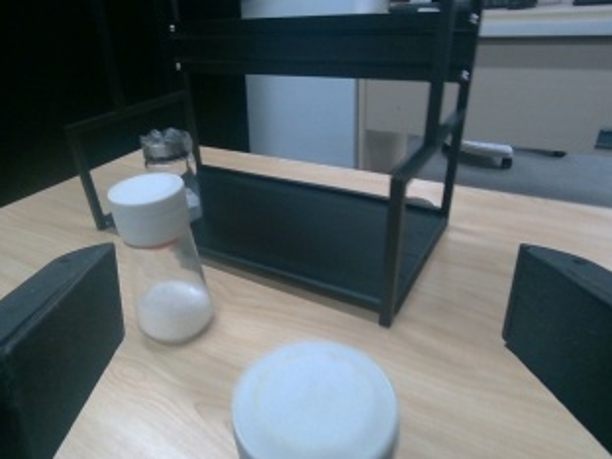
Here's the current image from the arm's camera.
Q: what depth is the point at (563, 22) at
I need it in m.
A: 1.338 metres
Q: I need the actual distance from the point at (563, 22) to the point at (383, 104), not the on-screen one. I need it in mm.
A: 653 millimetres
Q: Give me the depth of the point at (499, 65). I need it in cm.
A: 150.5 centimetres
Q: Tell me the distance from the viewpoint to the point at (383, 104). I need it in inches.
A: 70.6 inches
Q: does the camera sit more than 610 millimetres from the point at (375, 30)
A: nope
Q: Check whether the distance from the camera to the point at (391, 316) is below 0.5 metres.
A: yep
